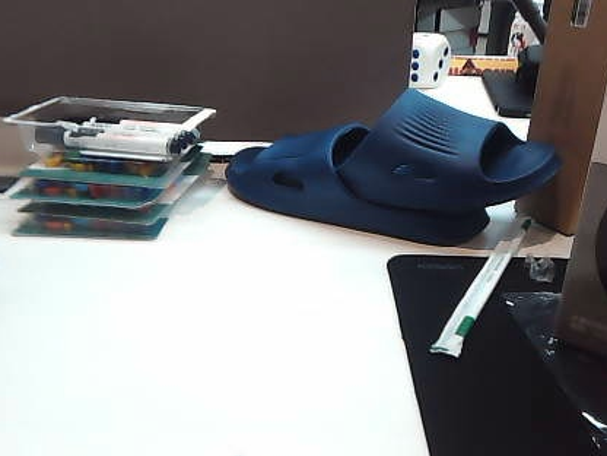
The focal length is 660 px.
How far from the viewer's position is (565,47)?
1.881ft

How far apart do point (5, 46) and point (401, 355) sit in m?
0.581

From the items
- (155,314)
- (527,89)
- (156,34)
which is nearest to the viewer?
(155,314)

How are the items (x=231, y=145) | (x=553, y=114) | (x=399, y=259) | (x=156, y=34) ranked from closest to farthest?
(x=399, y=259) → (x=553, y=114) → (x=156, y=34) → (x=231, y=145)

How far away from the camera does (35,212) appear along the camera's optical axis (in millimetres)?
610

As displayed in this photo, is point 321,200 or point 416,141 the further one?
point 321,200

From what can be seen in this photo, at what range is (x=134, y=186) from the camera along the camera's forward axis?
0.601 m

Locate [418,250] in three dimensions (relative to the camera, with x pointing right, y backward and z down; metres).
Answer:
(0.099, -0.575, 0.020)

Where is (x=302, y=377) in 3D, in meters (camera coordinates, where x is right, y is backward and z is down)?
(0.000, -0.411, 0.093)

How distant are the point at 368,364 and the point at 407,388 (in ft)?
0.105

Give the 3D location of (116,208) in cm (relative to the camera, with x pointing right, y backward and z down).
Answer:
(-17.1, -60.6, -1.8)

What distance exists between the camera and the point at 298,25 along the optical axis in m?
0.728

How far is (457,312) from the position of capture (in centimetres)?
46.6

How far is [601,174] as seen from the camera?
0.383 metres

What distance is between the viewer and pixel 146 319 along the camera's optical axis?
0.472 m

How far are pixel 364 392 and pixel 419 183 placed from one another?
22.5 cm

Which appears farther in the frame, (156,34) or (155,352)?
(156,34)

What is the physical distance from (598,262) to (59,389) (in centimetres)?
33.3

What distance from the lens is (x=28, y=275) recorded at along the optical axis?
52.8cm

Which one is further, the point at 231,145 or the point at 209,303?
the point at 231,145

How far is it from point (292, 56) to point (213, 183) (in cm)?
16.9

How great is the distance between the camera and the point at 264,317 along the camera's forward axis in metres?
0.475

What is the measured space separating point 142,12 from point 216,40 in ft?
0.278
